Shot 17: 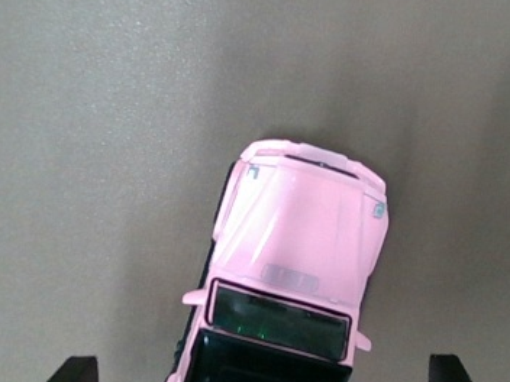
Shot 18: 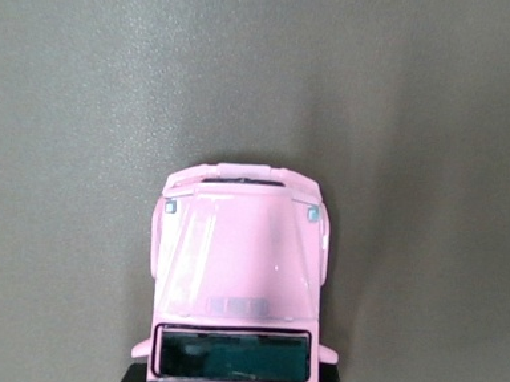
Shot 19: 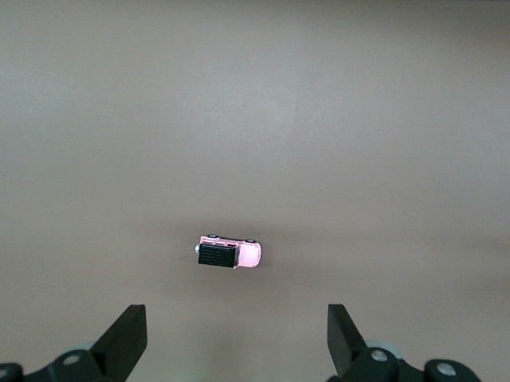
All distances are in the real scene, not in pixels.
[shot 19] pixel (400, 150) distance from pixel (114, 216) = 0.608 meters.
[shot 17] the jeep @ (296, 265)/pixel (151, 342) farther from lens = Pixel (151, 342).
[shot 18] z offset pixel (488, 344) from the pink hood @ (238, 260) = 0.035 meters.
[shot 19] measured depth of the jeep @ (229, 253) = 0.604 meters.
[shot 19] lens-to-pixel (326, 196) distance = 0.635 meters.
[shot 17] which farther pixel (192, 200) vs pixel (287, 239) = Pixel (192, 200).
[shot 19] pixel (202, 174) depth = 0.636 meters.
